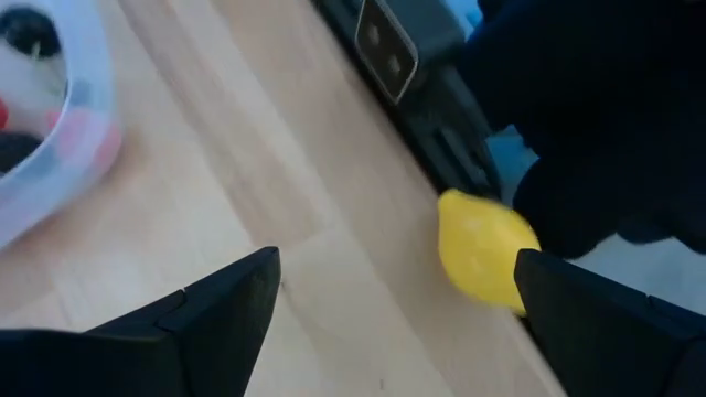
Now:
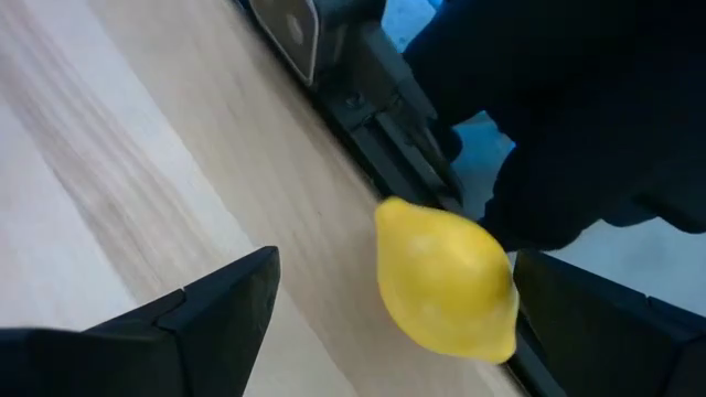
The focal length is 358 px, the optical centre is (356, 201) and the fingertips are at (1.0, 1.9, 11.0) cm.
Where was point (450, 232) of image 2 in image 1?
[497, 216]
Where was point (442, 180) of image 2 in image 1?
[487, 179]
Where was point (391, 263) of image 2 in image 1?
[450, 237]
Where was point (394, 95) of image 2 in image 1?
[461, 116]
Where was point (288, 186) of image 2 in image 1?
[371, 177]
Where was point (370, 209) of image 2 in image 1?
[431, 199]
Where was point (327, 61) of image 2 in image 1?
[413, 89]
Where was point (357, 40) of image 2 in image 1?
[438, 76]
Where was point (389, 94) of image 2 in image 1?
[458, 115]
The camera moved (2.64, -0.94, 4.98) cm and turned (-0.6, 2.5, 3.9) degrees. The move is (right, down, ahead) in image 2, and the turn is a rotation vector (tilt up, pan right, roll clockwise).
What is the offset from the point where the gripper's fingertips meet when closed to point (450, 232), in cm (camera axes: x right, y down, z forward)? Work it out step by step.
Match in image 1: (497, 216)
Lens distortion: small
Corrected for the turn = (497, 216) rotated by (0.6, -2.5, -3.9) degrees = (480, 203)
Parallax in x = 480 − 450 = 30 px
Pixels from centre = 480 − 356 = 124 px
Depth = (focal length × move right − pixels from centre × move ahead) ÷ parallax = (358 × 2.64 − 124 × 4.98) ÷ 30 = (945.12 − 617.52) ÷ 30 = 327.6 ÷ 30 = 10.9 cm
Right of the camera = (x − centre x) × depth ÷ focal length = (450 − 356) × 10.9 ÷ 358 = 2.9 cm
Down from the camera = (y − centre y) × depth ÷ focal length = (232 − 201) × 10.9 ÷ 358 = 0.9 cm
Offset = (right, down, depth) − fingertips = (2.9, 0.9, 10.9) − (1.0, 1.9, 11.0) = (1.9, -1.0, -0.1) cm
If I closed now, would that point be between the fingertips? yes
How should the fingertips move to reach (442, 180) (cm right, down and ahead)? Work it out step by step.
Match in image 1: (487, 179)
Lens distortion: small
Corrected for the turn = (487, 179) rotated by (0.6, -2.5, -3.9) degrees = (468, 167)
Parallax in x = 468 − 442 = 26 px
Pixels from centre = 468 − 356 = 112 px
Depth = (focal length × move right − pixels from centre × move ahead) ÷ parallax = (358 × 2.64 − 112 × 4.98) ÷ 26 = (945.12 − 557.76) ÷ 26 = 387.36 ÷ 26 = 14.9 cm
Right of the camera = (x − centre x) × depth ÷ focal length = (442 − 356) × 14.9 ÷ 358 = 3.6 cm
Down from the camera = (y − centre y) × depth ÷ focal length = (180 − 201) × 14.9 ÷ 358 = -0.9 cm
Offset = (right, down, depth) − fingertips = (3.6, -0.9, 14.9) − (1.0, 1.9, 11.0) = (2.6, -2.8, 3.9) cm
If I closed now, would that point be between the fingertips? no
